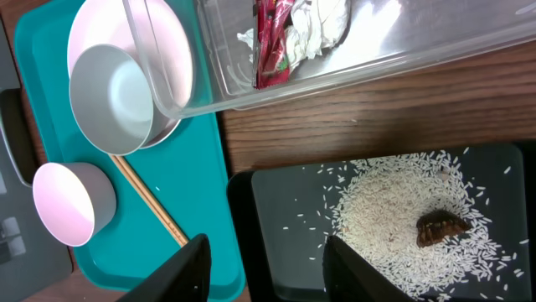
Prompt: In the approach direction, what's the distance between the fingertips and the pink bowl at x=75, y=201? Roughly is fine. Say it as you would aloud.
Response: twenty-seven centimetres

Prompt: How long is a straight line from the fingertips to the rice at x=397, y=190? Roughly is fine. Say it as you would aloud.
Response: twenty-one centimetres

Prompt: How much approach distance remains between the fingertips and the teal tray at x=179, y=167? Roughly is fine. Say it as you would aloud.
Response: twenty-three centimetres

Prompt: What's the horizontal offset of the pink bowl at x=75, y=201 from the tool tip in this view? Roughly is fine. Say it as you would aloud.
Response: left: twenty-nine centimetres

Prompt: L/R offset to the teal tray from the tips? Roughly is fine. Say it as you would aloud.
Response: left: eleven centimetres

